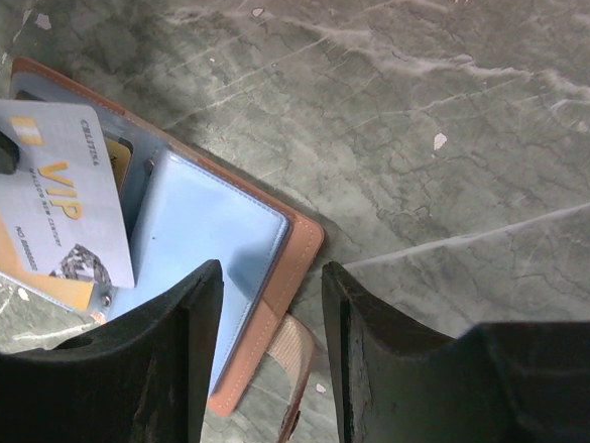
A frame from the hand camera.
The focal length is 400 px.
If the camera image were accidentally flipped horizontally twice, which side of the gripper would the pale bluish-white VIP credit card at (59, 205) be on, left or right?
Answer: Left
Which vertical line of a 3x3 composition grid lies closer to the pale bluish-white VIP credit card at (59, 205): right or left?
Answer: Left
